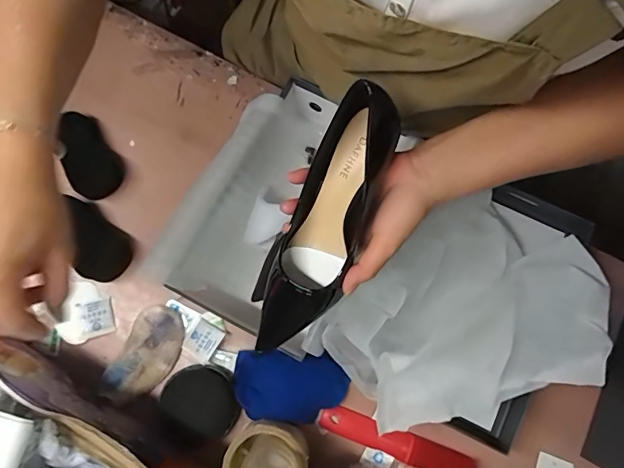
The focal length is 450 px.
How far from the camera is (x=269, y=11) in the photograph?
591 millimetres

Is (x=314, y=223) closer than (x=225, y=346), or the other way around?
(x=314, y=223)

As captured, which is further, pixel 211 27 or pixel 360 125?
pixel 211 27

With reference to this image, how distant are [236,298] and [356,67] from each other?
32.6 cm

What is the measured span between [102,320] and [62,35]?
0.368m

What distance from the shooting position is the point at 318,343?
49.0 cm

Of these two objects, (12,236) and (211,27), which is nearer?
(12,236)

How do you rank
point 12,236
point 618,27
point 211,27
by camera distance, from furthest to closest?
point 211,27 → point 12,236 → point 618,27

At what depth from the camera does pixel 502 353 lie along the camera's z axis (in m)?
0.508

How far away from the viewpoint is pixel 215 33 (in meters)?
1.091

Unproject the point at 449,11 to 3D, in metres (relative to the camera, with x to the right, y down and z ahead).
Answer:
(0.084, -0.137, 0.272)

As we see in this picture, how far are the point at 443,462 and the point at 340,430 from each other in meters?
0.127

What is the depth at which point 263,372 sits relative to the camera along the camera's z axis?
554 millimetres

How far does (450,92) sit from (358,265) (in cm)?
15.9

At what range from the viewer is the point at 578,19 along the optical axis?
228 millimetres

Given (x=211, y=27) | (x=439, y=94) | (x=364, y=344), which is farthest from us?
(x=211, y=27)

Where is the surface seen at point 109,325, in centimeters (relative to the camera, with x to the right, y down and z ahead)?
(-26.2, 11.8, 59.1)

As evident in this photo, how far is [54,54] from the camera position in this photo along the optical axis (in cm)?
34.0

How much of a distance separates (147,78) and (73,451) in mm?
483

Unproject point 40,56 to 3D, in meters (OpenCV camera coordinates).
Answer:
(-0.197, -0.129, 0.329)

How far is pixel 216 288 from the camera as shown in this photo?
0.576 meters

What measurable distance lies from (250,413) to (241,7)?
54.5 centimetres

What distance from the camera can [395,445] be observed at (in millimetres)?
553
